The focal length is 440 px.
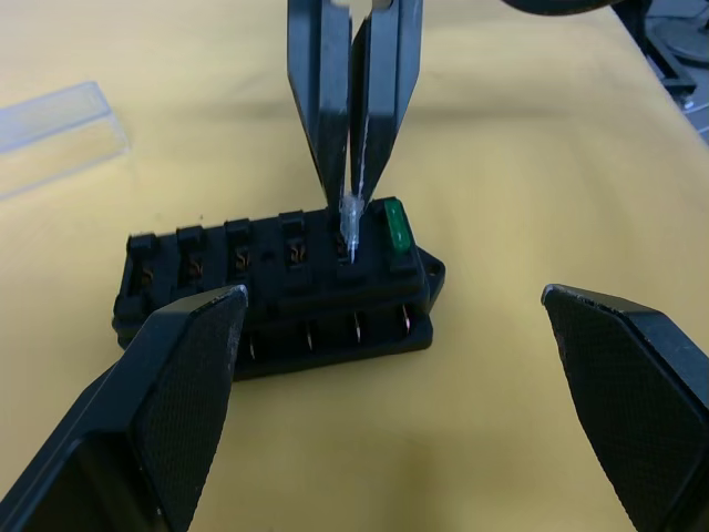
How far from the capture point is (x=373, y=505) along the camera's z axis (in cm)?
11.0

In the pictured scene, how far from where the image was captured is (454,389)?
130 millimetres

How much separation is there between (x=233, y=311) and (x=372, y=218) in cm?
5.7

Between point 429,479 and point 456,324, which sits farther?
point 456,324

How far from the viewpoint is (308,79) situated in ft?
0.372

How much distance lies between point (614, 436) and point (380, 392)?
0.068 metres

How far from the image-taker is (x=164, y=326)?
7.1 centimetres

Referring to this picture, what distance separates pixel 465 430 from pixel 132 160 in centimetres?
18.9

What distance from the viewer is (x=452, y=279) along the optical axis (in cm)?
15.4

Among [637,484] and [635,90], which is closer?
[637,484]

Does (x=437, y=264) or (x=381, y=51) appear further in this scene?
(x=437, y=264)

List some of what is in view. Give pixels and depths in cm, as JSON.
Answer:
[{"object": "green fuse", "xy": [394, 225], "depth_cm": 12.7}]

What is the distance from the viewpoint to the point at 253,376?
133mm

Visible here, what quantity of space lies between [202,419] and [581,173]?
17.7 cm

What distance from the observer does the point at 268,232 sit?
13.5 centimetres

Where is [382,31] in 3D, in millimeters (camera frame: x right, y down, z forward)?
(7, -61, 112)

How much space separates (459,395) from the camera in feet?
0.422

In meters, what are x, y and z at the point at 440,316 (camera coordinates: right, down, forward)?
(0.029, 0.017, 0.146)
